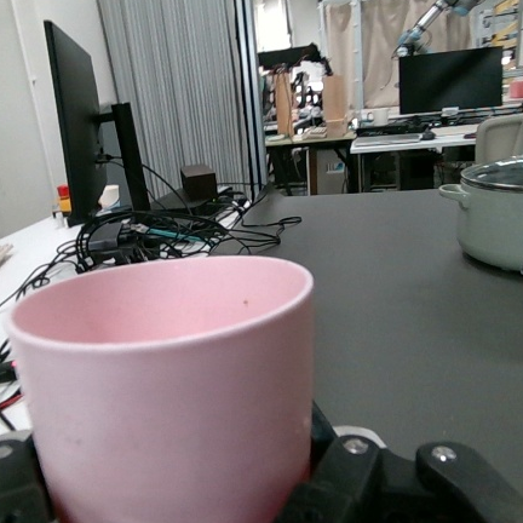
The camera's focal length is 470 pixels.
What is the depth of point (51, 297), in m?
0.12
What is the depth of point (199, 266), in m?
0.15
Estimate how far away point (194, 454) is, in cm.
8.4
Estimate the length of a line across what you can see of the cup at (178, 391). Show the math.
Real size ≈ 5.9 cm
Edge pixels: (23, 391), (311, 391)
Size in pixels = 311 - 23 = 288 px
